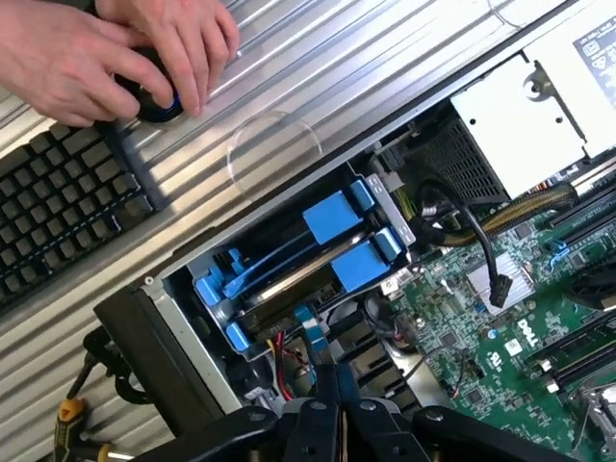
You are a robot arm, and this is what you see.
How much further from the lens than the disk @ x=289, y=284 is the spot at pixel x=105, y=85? 7.4 cm
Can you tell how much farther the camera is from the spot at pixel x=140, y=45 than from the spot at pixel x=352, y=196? 10.8 cm
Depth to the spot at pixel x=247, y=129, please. 37.2 cm
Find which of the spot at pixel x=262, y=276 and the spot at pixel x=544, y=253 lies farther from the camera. the spot at pixel x=544, y=253
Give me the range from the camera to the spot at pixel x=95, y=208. 34.8 cm
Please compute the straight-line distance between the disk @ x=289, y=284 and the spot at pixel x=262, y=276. 4.0 cm
